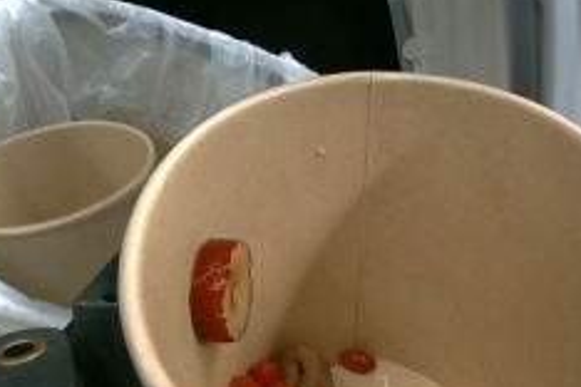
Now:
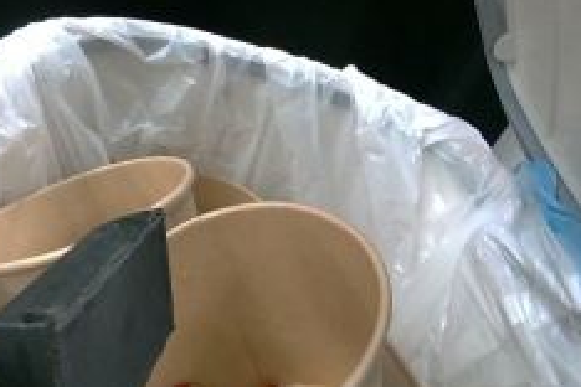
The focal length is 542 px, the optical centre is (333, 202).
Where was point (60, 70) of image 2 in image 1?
[33, 35]
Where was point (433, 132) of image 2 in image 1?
hidden
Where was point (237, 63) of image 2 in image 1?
[186, 42]
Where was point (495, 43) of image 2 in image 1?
[403, 44]
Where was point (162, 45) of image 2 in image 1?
[122, 21]
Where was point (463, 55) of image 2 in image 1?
hidden
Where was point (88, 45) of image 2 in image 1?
[58, 16]
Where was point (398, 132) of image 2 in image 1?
hidden
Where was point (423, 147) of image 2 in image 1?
hidden
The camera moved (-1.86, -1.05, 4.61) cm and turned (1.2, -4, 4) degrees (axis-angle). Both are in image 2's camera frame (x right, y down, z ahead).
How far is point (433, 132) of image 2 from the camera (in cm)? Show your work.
Same point in image 1: hidden, so can't triangulate
Estimated depth ≈ 24.7 cm
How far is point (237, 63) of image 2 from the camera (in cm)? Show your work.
Same point in image 1: (186, 42)
Lens distortion: small
Corrected for the turn = (186, 42) rotated by (-1.2, 4, -4) degrees = (217, 66)
Parallax in x = 217 − 237 = -20 px
Pixels from centre = 217 − 333 = -116 px
Depth = (focal length × move right − pixels from centre × move ahead) / parallax = (542 × (-1.86) − (-116) × 4.61) / (-20) = (-1008.12 − (-534.76)) / (-20) = -473.36 / (-20) = 23.7 cm
